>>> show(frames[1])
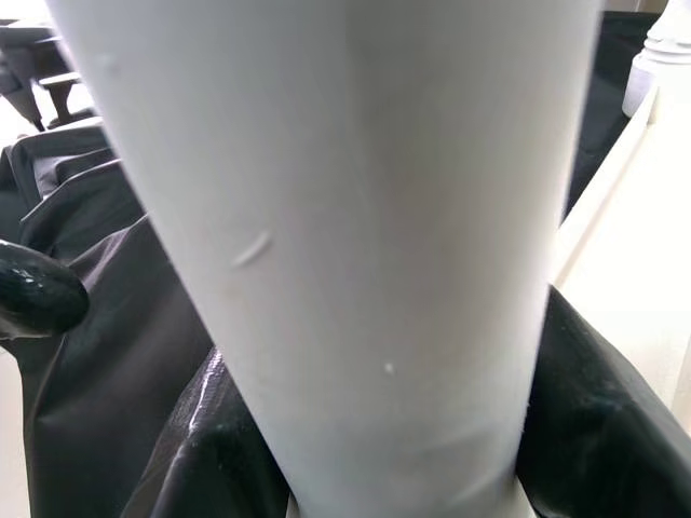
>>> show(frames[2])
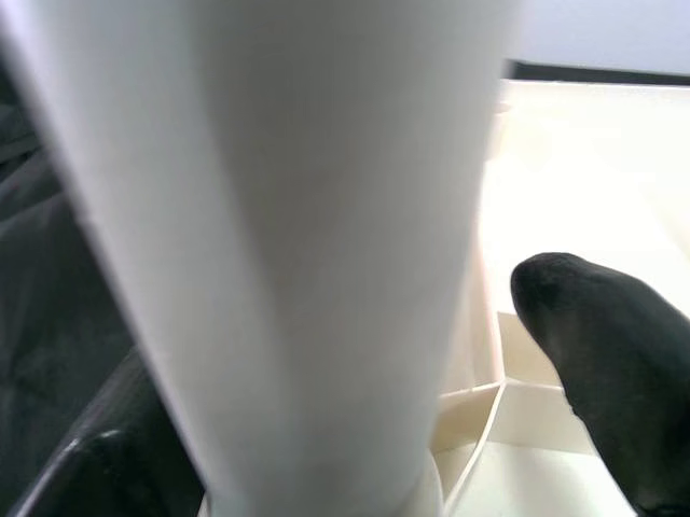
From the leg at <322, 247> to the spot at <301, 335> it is 1.4 centimetres.
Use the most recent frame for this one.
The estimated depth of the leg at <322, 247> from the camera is 6.1 centimetres.
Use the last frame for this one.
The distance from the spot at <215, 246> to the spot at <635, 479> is 7.1 centimetres.
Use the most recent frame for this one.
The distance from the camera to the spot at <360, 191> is 6.4 centimetres.
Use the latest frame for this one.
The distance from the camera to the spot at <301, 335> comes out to 6.5 centimetres.
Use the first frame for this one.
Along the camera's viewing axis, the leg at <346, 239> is 5.0 centimetres out.
